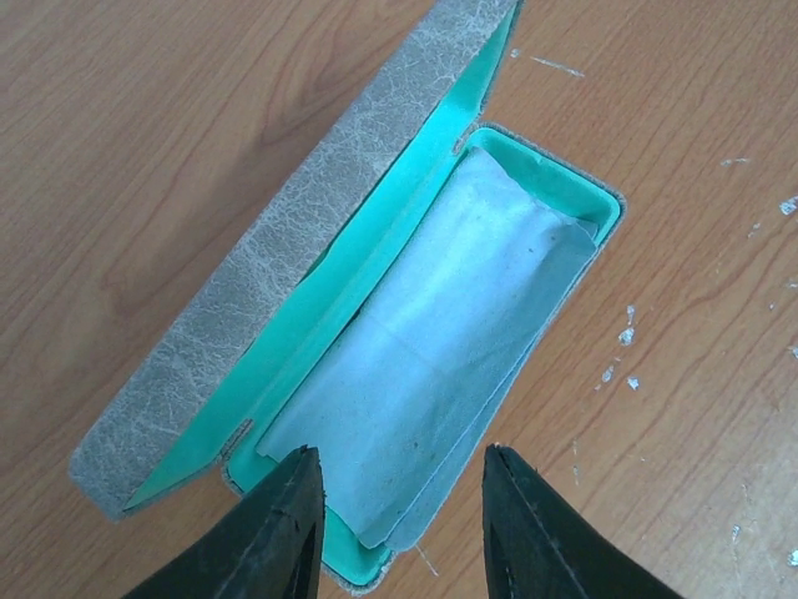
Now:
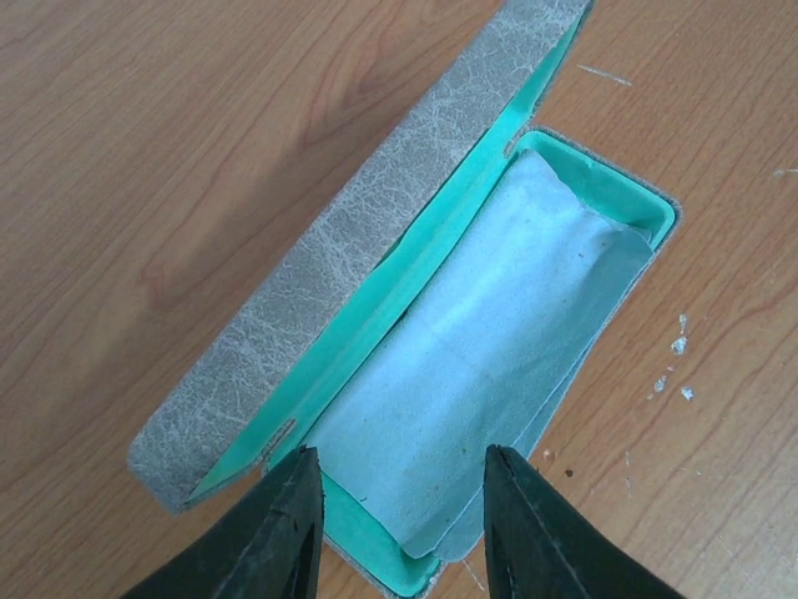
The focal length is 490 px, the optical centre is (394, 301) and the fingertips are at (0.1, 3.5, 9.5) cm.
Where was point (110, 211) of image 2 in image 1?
[72, 217]
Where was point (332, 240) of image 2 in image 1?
[257, 255]
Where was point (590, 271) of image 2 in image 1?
[539, 266]
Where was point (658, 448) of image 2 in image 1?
[605, 436]
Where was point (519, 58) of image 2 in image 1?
[441, 67]
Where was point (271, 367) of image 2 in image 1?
[201, 380]
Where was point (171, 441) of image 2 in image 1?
[107, 453]
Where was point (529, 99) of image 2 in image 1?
[473, 97]
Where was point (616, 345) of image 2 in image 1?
[566, 338]
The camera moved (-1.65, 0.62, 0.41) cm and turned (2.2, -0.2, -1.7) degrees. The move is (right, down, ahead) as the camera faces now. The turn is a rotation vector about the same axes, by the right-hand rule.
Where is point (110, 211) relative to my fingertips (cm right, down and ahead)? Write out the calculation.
In image 1: (72, 217)
Lens distortion: small
Corrected for the turn = (72, 217) rotated by (-2.2, 0.2, 1.7) degrees = (79, 227)
Shift in x = 79 - 110 = -31 px
Pixels from centre = 79 - 394 = -315 px
Depth = (focal length · move right - pixels from centre · move ahead) / shift = (490 · (-1.65) - (-315) · 0.41) / (-31) = (-808.5 - (-129.15)) / (-31) = -679.35 / (-31) = 21.9 cm
Right of the camera ≈ -12.9 cm
Down from the camera ≈ -4.1 cm
Offset = (right, down, depth) - fingertips = (-12.9, -4.1, 21.9) - (0.1, 3.5, 9.5) = (-13.0, -7.6, 12.4) cm
Would the fingertips close on that exact spot? no
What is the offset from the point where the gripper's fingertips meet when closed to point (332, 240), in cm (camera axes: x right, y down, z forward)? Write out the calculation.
In image 1: (257, 255)
Lens distortion: small
Corrected for the turn = (257, 255) rotated by (-2.2, 0.2, 1.7) degrees = (260, 270)
Shift in x = 260 - 332 = -72 px
Pixels from centre = 260 - 394 = -134 px
Depth = (focal length · move right - pixels from centre · move ahead) / shift = (490 · (-1.65) - (-134) · 0.41) / (-72) = (-808.5 - (-54.94)) / (-72) = -753.56 / (-72) = 10.5 cm
Right of the camera = (x - centre x) · depth / focal length = (332 - 394) · 10.5 / 490 = -1.3 cm
Down from the camera = (y - centre y) · depth / focal length = (240 - 301) · 10.5 / 490 = -1.3 cm
Offset = (right, down, depth) - fingertips = (-1.3, -1.3, 10.5) - (0.1, 3.5, 9.5) = (-1.4, -4.8, 1.0) cm
Would the fingertips close on that exact spot? no
